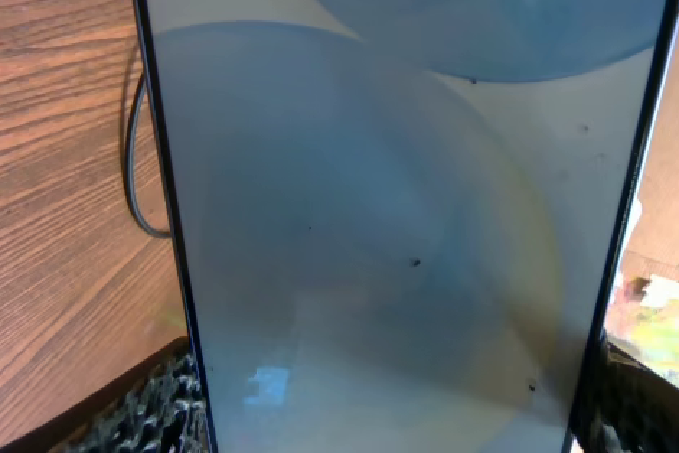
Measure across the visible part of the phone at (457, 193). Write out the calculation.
True size ≈ 7.5 cm
Endpoints: (166, 193), (633, 193)
Size in the image = 633 − 166 = 467 px
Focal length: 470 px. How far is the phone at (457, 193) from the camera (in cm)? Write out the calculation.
Distance from the camera = focal length × true size / size in the image = 470 × 7.5 / 467 = 7.5 cm
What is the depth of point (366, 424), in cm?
9.5
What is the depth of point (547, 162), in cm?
7.3
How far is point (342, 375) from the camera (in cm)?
9.0
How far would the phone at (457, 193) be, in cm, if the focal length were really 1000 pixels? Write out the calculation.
Distance from the camera = focal length × true size / size in the image = 1000 × 7.5 / 467 = 16.1 cm
